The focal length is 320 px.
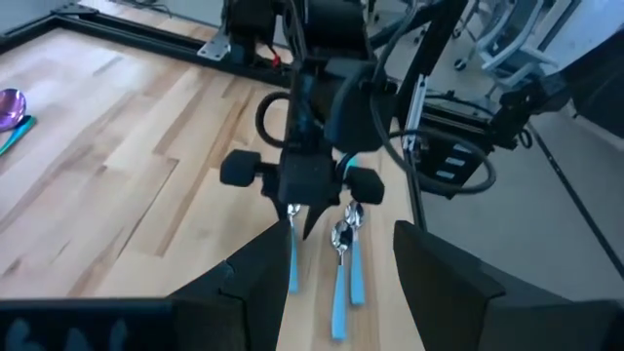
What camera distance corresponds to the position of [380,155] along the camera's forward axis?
0.58 m

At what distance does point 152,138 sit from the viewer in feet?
1.56

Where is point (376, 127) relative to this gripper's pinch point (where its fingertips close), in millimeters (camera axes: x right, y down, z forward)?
(43, -63, 159)

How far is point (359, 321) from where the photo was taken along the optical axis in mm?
352

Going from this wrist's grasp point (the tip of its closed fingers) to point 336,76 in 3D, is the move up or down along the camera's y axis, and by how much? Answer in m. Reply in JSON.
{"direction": "up", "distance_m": 0.105}

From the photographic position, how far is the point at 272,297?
79 mm

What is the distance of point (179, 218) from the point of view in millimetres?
390

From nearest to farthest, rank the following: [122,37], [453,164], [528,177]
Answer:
1. [122,37]
2. [453,164]
3. [528,177]

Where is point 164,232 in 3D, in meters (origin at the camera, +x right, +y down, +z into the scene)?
(-0.178, 0.064, 0.373)

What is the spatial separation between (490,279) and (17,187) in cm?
49.0

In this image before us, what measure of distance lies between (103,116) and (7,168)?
14.0 centimetres

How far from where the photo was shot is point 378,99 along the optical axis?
0.27 m

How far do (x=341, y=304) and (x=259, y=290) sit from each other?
0.31 metres

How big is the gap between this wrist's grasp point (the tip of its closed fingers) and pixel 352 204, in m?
0.35

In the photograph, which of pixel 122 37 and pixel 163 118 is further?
pixel 122 37

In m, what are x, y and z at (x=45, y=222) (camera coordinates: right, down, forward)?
(-0.299, 0.049, 0.346)

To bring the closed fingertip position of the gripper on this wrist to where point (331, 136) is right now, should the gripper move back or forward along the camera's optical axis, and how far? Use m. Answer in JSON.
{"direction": "forward", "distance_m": 0.155}

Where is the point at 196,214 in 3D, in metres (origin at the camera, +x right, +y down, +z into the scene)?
(-0.150, 0.046, 0.400)

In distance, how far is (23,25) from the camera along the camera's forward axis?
0.57 m

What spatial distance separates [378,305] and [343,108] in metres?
0.24

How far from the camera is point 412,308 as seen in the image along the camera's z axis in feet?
0.30

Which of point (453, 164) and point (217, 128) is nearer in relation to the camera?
point (217, 128)

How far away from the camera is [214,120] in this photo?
1.768ft

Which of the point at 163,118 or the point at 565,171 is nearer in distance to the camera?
the point at 163,118

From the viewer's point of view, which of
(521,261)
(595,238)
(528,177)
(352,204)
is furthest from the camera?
(528,177)

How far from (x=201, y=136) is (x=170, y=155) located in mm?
64

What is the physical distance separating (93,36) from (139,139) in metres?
0.34
